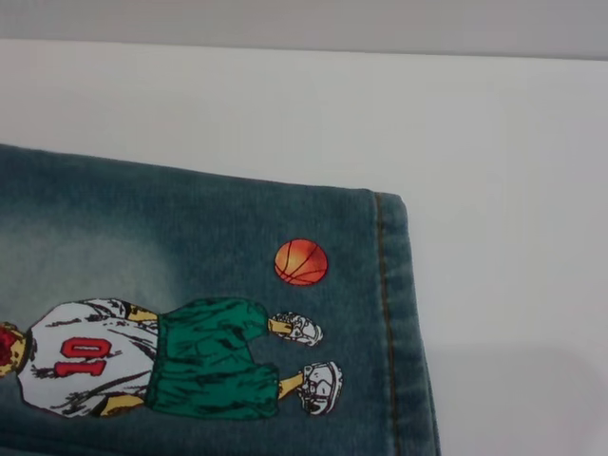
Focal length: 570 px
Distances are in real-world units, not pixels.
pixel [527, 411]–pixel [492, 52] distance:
0.254 m
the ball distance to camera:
0.291 m
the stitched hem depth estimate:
0.276 m
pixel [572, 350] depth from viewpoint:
0.277 m
